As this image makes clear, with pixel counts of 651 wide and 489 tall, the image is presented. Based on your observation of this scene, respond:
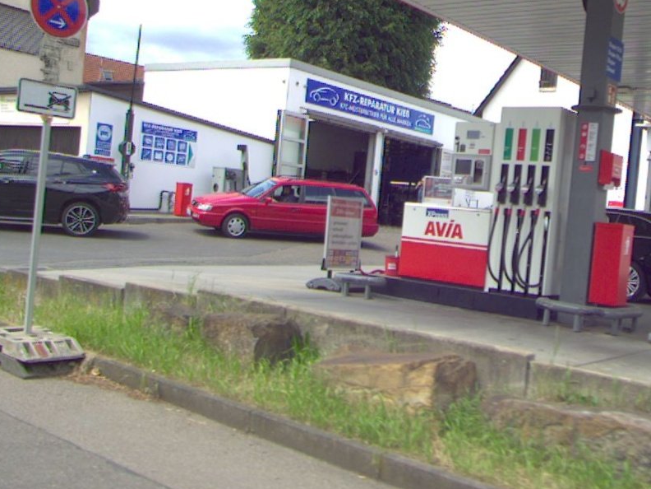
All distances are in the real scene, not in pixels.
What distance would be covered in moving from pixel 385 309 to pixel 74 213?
390 inches

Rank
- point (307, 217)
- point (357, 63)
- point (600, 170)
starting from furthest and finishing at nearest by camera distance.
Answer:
point (357, 63) → point (307, 217) → point (600, 170)

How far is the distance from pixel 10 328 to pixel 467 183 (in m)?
4.82

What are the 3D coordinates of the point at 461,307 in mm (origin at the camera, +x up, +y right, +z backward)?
(-676, 1529, -8891)

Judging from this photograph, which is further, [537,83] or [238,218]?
[537,83]

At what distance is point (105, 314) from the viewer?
7.23 m

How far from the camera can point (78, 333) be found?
20.7 ft

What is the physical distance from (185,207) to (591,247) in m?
14.9

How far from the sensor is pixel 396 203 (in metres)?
36.8

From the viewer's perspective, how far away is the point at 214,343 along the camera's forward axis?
19.1ft

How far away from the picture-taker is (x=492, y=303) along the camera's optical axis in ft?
28.2

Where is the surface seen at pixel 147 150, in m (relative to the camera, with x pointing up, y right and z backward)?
(2.34, -4.45, -21.73)

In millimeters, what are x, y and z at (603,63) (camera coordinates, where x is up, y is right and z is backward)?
(1789, 2868, -8025)

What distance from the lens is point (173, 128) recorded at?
72.8ft

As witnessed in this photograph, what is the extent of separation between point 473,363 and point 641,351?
9.82 feet

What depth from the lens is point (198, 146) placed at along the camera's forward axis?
22757mm

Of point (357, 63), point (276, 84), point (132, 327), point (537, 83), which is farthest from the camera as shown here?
point (357, 63)

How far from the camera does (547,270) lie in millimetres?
8191

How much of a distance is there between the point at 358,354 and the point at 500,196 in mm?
4002

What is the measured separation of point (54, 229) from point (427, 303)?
10.9 m

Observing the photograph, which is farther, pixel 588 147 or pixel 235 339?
pixel 588 147

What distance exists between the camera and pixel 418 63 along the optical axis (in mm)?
39064
